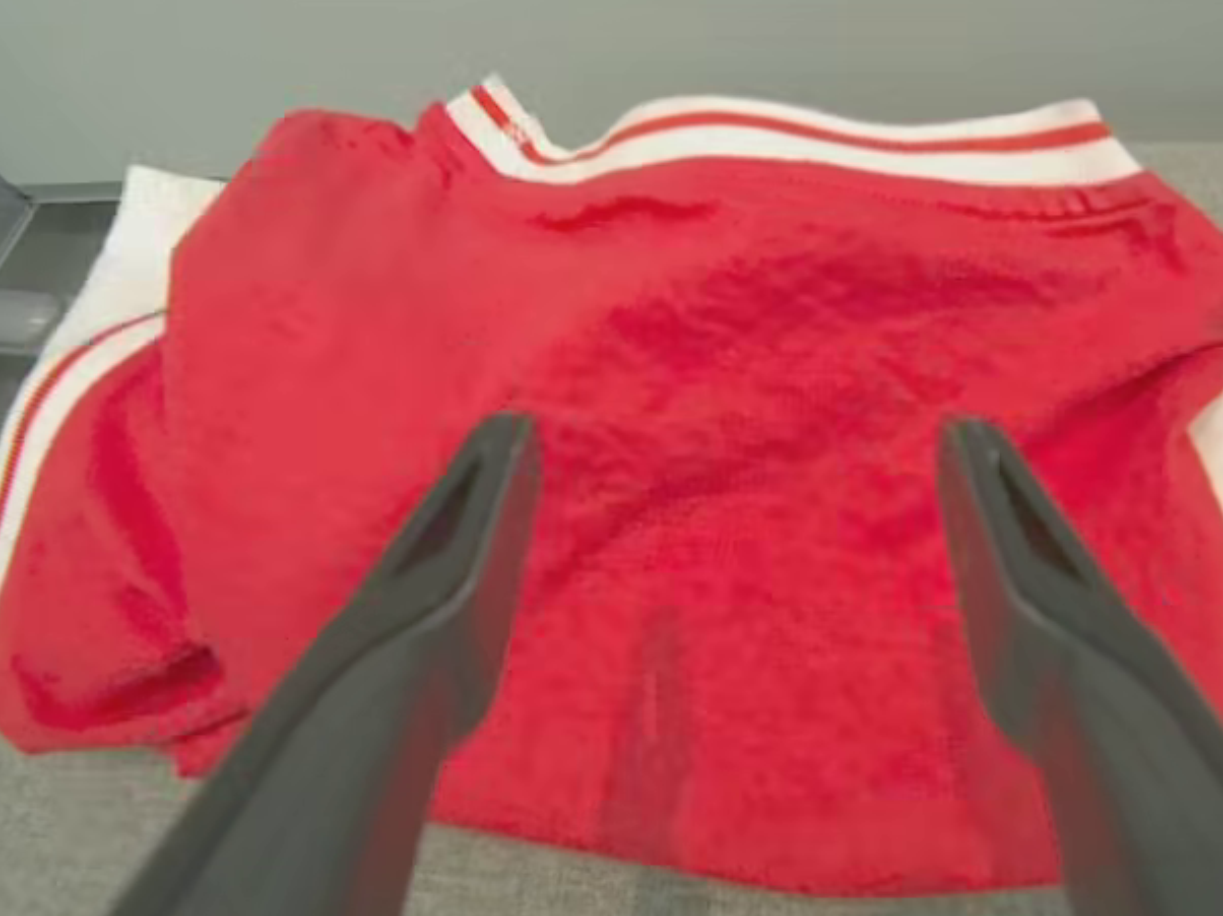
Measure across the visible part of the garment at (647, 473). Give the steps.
Real size ≈ 13.3 cm
Edge pixels: (633, 857), (662, 104)
Apparent size = √((662 − 633)² + (857 − 104)²) = 754 px
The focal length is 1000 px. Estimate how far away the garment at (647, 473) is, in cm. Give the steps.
Depth = focal length × real size / apparent size = 1000 × 13.3 / 754 = 17.6 cm
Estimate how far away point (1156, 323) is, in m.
0.170
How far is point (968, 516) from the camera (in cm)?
9.4
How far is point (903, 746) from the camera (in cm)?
15.4
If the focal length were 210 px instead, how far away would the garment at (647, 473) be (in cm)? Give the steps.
Depth = focal length × real size / apparent size = 210 × 13.3 / 754 = 3.7 cm
